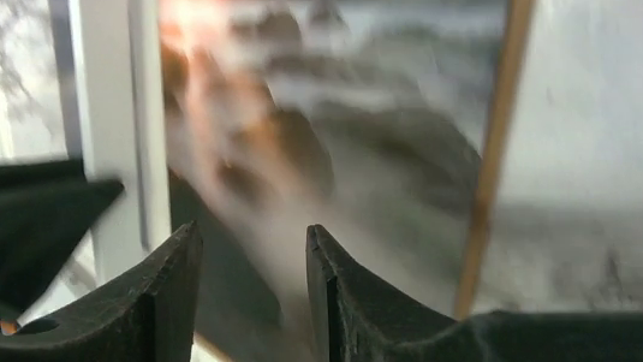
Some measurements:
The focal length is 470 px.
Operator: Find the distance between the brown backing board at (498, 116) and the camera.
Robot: about 134 millimeters
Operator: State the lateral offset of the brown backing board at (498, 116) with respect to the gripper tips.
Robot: right: 71 millimeters
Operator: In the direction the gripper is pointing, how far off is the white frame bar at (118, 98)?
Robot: about 101 millimeters
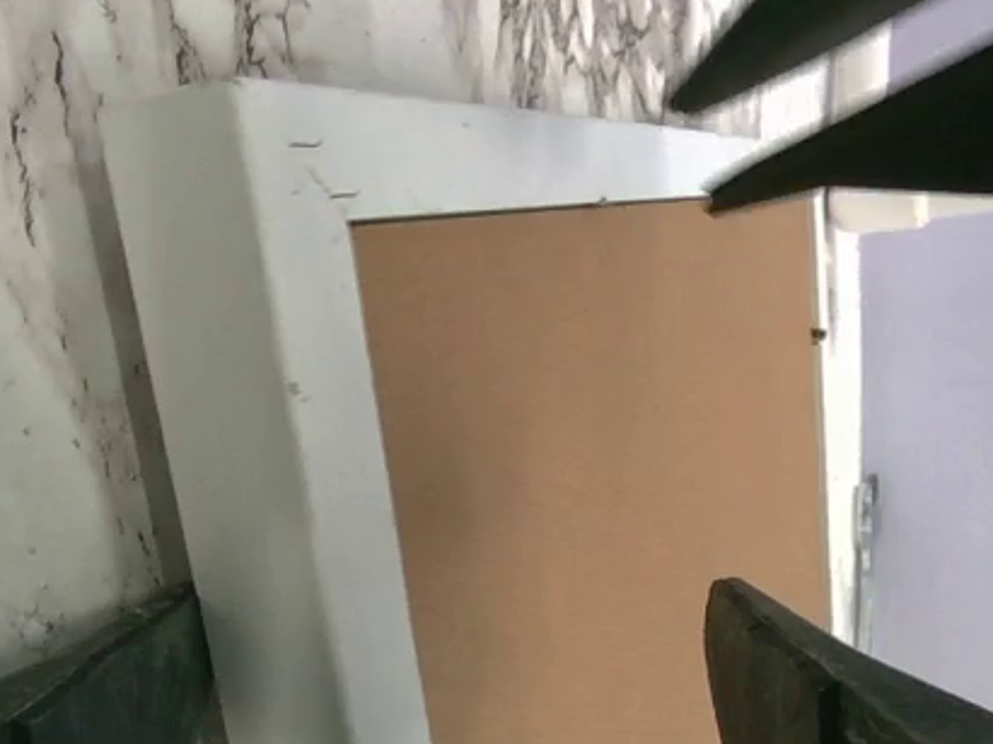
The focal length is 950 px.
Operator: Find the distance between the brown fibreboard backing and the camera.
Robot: about 230 millimeters
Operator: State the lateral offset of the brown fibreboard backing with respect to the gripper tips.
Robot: right: 32 millimeters
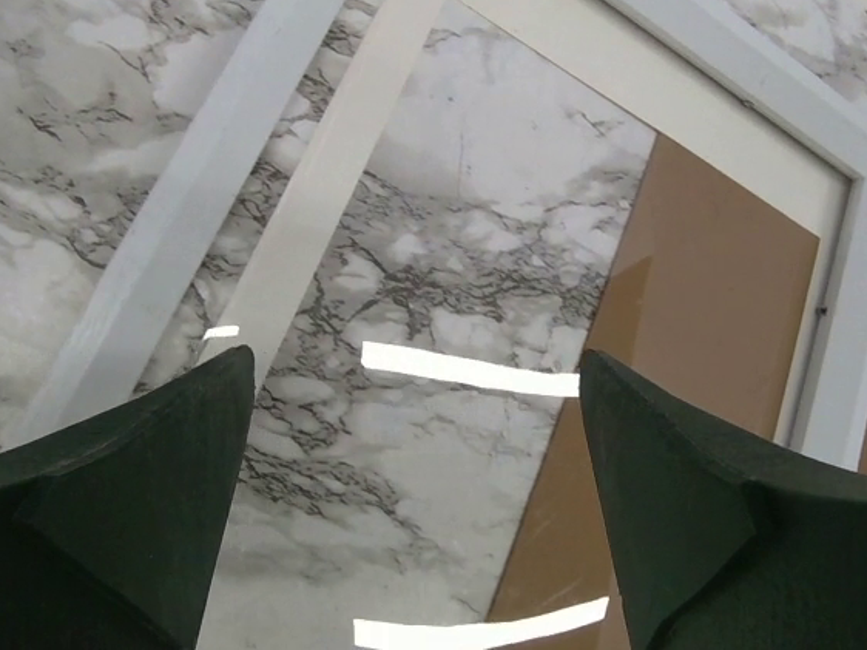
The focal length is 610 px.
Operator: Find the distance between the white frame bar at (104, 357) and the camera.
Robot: about 214 millimeters
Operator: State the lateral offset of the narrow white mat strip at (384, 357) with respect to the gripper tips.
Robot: left: 17 millimeters
